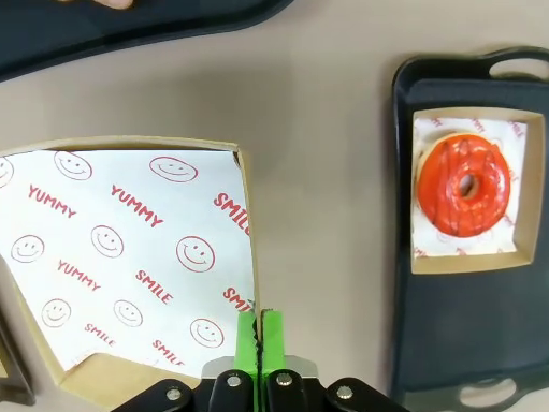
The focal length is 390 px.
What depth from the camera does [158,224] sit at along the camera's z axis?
14.2cm

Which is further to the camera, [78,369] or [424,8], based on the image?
[424,8]

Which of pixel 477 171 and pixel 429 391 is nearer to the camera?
pixel 477 171

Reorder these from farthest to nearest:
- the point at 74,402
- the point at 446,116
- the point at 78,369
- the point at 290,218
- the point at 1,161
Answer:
the point at 74,402 → the point at 290,218 → the point at 446,116 → the point at 78,369 → the point at 1,161

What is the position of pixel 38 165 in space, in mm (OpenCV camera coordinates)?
(-87, -16, 125)

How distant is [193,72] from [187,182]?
0.740 feet

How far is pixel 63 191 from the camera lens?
13.2 centimetres

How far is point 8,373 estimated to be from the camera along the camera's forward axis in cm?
42.3

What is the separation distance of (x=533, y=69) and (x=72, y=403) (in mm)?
701

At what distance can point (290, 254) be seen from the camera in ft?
1.22

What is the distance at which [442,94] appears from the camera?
12.57 inches

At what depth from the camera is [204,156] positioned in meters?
0.13

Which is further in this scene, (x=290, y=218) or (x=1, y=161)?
(x=290, y=218)

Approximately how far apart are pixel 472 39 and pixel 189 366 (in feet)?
1.13

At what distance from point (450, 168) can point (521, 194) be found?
9.9cm

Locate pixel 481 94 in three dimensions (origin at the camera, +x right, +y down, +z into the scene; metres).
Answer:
(0.191, -0.104, 0.316)

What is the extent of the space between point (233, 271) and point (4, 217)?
98 mm

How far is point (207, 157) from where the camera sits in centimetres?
12.9

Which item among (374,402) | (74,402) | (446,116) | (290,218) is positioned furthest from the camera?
(74,402)

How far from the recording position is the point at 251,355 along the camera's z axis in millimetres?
115

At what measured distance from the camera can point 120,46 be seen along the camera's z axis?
316 millimetres

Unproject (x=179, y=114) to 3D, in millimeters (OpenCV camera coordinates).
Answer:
(-84, -83, 338)

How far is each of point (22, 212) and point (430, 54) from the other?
32.8 cm
